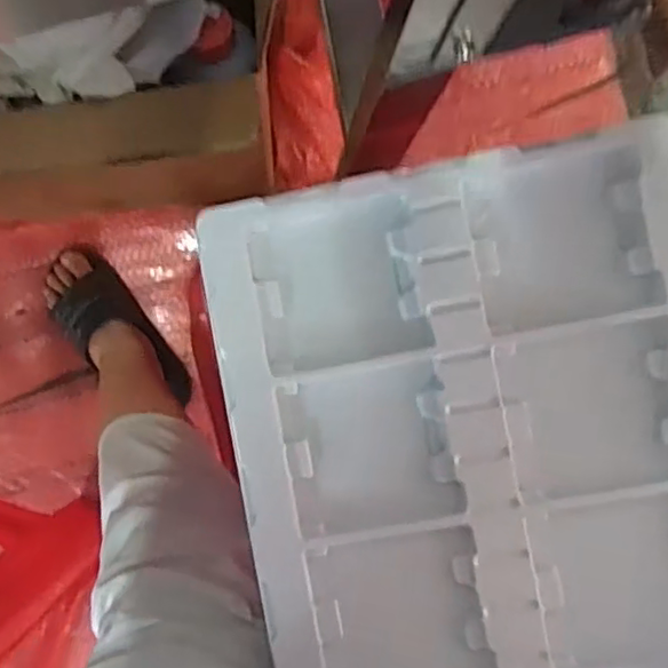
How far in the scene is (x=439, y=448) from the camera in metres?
0.442

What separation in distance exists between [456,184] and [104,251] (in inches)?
23.08

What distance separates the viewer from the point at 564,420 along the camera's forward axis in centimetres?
44.4

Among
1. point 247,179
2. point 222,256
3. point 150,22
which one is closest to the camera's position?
point 222,256

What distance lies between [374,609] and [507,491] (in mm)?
106

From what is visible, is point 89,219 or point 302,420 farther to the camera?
point 89,219

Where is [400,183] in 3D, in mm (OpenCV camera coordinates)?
(36, -88, 442)

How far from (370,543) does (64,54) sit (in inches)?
18.57

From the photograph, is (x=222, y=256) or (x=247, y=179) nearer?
(x=222, y=256)

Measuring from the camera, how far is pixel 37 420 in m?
0.930

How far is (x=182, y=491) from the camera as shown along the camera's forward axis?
598 mm

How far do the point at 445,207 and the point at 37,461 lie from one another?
738 millimetres

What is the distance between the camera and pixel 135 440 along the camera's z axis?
2.321ft

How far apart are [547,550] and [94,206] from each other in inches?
23.04

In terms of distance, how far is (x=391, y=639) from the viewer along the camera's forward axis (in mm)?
430

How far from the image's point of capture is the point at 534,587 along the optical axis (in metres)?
0.431

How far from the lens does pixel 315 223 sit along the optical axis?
1.434 ft

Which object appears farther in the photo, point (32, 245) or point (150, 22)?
point (32, 245)

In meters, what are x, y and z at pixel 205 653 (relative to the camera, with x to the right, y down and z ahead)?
(-0.087, 0.217, 0.459)

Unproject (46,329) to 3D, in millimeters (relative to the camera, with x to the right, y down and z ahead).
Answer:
(-385, -6, 898)

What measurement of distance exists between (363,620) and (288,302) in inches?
7.82

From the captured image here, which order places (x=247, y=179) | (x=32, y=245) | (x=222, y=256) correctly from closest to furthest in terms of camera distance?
(x=222, y=256), (x=247, y=179), (x=32, y=245)

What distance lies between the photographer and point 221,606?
1.614ft
